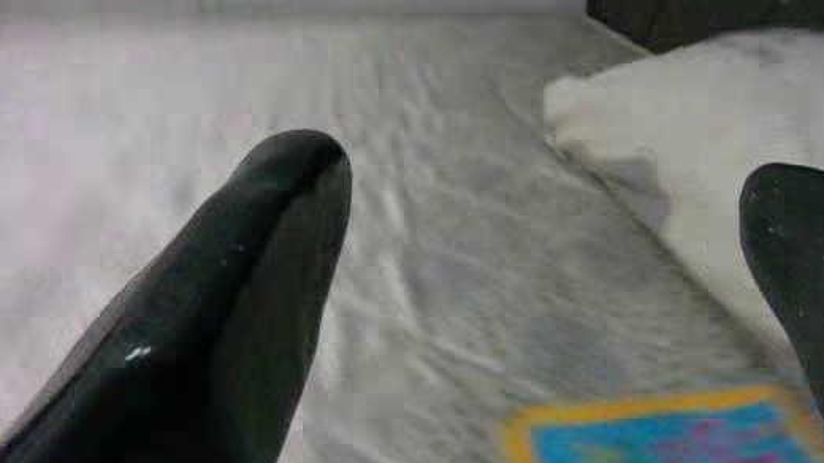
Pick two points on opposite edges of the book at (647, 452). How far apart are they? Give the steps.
True span ≈ 18.5 cm
Edge pixels: (507, 452), (823, 452)
Apparent span = 823 - 507 = 316 px
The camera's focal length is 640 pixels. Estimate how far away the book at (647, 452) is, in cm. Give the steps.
Depth = focal length · true span / apparent span = 640 · 18.5 / 316 = 37.5 cm
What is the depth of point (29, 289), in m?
0.489
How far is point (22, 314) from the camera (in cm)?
46.1
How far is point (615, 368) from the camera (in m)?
0.436
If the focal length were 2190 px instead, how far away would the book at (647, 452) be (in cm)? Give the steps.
Depth = focal length · true span / apparent span = 2190 · 18.5 / 316 = 128.2 cm
